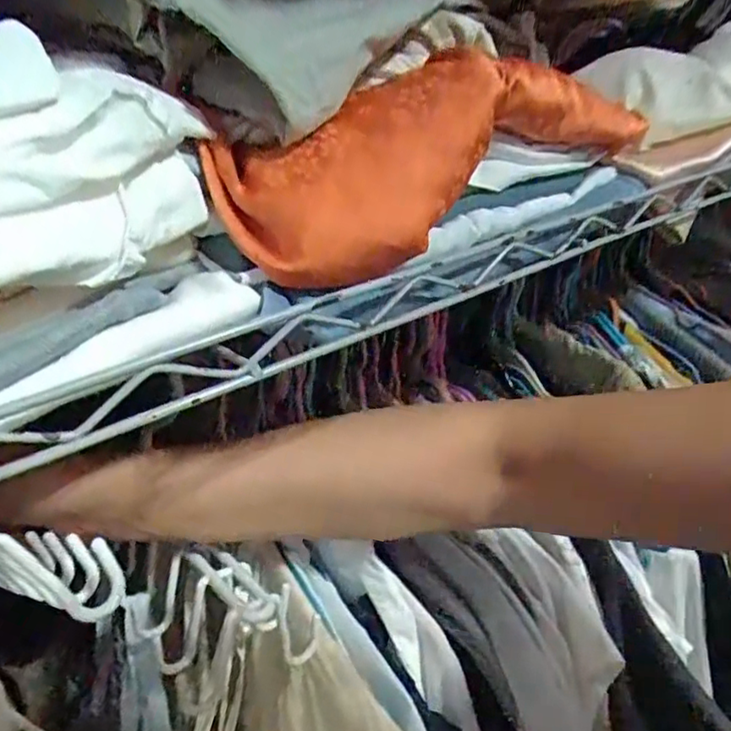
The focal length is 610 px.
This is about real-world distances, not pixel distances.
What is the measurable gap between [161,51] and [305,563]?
1.015ft

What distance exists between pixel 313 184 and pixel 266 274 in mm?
42

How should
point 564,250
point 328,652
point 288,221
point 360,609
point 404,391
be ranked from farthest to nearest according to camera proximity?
point 404,391 > point 360,609 > point 328,652 > point 564,250 > point 288,221

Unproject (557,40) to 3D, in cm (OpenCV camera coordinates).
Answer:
(12.9, -21.9, 41.4)

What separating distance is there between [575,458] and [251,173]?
21.5cm

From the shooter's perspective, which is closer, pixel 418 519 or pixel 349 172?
pixel 349 172

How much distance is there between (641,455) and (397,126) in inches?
7.86

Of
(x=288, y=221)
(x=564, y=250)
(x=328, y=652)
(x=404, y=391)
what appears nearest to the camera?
(x=288, y=221)

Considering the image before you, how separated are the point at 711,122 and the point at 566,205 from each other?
0.396 ft

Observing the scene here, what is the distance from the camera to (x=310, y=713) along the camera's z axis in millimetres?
370

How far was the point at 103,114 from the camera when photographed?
0.220 m

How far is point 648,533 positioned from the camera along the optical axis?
31.9 cm

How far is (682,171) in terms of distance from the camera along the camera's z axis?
0.372 metres

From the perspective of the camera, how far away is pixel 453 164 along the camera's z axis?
263 millimetres

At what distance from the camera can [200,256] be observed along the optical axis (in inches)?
10.98

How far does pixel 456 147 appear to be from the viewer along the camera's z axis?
26.3 cm

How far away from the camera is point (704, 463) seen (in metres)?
0.297

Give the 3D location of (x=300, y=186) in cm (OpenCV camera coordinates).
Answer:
(-2.7, -7.3, 25.1)

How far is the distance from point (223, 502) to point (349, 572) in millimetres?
127

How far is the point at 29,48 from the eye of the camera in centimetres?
22.1

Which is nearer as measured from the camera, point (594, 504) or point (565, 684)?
point (594, 504)

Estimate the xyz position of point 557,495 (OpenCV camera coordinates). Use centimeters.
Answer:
(10.3, 7.0, 33.0)

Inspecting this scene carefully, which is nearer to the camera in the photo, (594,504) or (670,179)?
(594,504)
